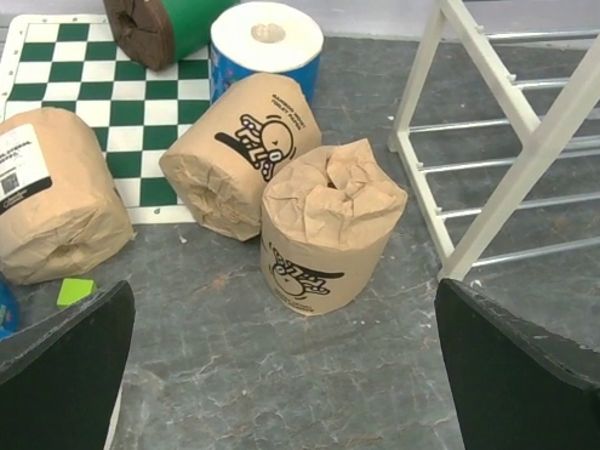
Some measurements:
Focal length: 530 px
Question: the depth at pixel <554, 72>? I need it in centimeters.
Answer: Pixel <554, 72> sits about 70.6 cm away.

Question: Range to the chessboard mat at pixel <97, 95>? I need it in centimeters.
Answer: The camera is 59.4 cm from the chessboard mat at pixel <97, 95>.

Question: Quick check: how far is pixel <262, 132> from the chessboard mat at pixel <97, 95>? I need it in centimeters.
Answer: Close to 25.8 cm.

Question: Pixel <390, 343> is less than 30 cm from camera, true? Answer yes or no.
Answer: No

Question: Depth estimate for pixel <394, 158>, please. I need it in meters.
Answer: Looks like 0.588 m.

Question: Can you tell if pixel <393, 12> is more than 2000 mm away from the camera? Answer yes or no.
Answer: No

